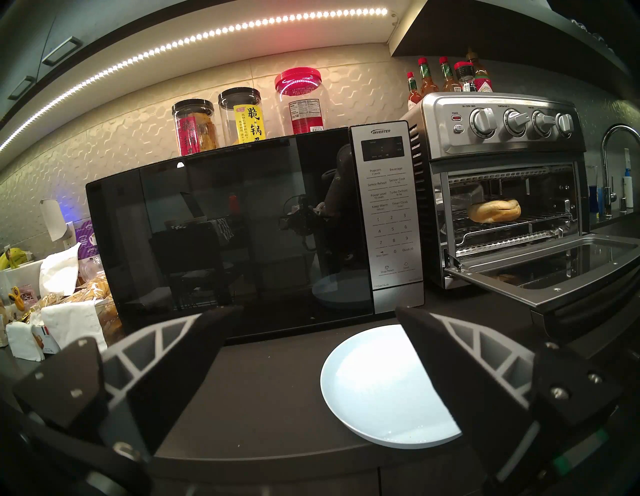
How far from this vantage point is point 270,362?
1.075 ft

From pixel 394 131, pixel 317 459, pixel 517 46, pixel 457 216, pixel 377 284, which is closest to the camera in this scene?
pixel 317 459

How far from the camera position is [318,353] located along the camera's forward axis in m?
0.334

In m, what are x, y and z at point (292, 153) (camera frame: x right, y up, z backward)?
(-0.037, 0.131, -0.337)

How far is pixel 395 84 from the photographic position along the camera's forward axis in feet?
2.243

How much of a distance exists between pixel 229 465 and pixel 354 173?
370mm

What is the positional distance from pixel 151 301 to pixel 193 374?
37.0 centimetres

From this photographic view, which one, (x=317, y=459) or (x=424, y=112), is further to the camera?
(x=424, y=112)

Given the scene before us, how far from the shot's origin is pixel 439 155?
363 millimetres

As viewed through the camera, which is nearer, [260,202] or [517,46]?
[260,202]

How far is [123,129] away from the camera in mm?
669

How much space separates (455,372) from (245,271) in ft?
1.093

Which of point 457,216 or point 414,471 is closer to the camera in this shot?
point 414,471

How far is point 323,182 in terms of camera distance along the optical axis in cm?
34.7

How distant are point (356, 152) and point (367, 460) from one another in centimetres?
36.0

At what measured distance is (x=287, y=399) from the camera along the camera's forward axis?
259 mm

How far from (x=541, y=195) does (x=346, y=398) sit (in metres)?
0.630

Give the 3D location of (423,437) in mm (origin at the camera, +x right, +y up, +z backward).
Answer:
(90, -164, -183)

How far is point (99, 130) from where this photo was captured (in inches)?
26.08

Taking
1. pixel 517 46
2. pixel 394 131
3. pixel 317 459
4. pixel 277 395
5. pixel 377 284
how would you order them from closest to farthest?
1. pixel 317 459
2. pixel 277 395
3. pixel 394 131
4. pixel 377 284
5. pixel 517 46

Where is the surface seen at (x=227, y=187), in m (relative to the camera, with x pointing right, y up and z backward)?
(-0.131, 0.084, -0.340)

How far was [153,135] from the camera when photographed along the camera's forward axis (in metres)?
0.680

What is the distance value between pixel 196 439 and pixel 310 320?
221 mm
